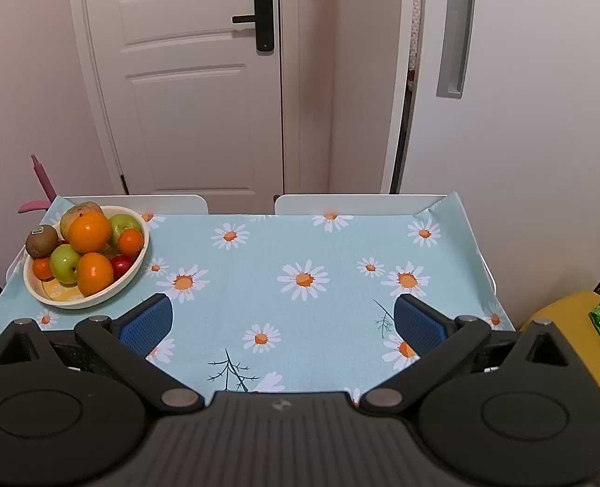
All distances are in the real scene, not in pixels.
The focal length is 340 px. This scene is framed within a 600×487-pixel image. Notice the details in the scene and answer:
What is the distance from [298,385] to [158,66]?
1.271 m

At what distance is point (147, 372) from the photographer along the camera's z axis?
0.215 feet

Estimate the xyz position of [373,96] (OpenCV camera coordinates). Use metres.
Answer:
(0.141, -0.274, 0.601)

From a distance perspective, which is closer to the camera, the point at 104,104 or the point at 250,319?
the point at 250,319

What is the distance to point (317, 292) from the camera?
42.4 cm

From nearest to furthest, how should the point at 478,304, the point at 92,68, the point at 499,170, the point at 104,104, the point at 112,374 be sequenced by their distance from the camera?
the point at 112,374 → the point at 478,304 → the point at 499,170 → the point at 92,68 → the point at 104,104

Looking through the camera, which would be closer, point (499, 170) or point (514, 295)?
point (499, 170)

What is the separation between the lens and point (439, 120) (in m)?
0.503

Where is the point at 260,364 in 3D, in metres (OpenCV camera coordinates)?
(-0.040, 0.128, 0.348)

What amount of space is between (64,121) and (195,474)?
4.664 ft

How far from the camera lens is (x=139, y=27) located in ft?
3.337

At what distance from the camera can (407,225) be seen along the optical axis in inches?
20.29

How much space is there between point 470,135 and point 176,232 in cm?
50.3

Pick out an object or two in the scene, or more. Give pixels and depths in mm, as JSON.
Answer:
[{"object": "bowl", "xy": [136, 271], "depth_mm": 405}, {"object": "light blue daisy cloth", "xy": [322, 273], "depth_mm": 447}, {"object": "white door", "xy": [192, 69], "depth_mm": 1151}]

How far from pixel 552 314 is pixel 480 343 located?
95.6 cm

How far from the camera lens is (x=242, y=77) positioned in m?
1.185

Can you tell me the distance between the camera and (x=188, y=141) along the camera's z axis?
136.1 cm

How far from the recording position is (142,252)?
0.415 meters
